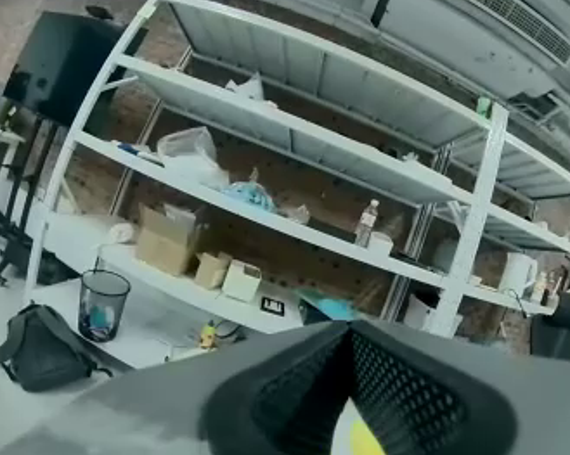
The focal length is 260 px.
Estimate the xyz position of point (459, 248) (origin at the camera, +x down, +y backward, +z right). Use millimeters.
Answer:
(115, -1004, 769)

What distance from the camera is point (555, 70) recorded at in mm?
1072

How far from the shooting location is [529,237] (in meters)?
1.228

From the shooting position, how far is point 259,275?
4.017ft

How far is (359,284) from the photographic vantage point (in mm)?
1632

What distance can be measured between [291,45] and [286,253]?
3.886 ft

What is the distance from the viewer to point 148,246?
44.07 inches

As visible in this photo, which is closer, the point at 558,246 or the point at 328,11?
the point at 558,246

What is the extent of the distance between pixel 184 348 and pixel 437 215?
5.451 ft

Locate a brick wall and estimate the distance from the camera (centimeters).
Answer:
[297, 172], 161.0 centimeters

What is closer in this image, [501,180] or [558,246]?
[558,246]

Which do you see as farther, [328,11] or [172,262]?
[328,11]

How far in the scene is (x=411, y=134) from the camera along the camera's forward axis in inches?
58.06

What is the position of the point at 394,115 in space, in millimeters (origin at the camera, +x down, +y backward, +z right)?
(-659, -1341, 629)

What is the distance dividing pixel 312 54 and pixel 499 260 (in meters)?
1.952

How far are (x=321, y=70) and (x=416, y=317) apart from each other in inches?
60.13

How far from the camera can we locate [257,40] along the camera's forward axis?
1.159m

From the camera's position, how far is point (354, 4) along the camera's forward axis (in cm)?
155.1
